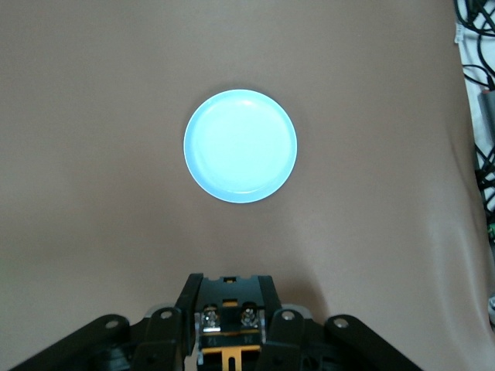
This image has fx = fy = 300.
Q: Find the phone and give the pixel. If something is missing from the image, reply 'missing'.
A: missing
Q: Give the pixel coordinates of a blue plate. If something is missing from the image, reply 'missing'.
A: (240, 145)
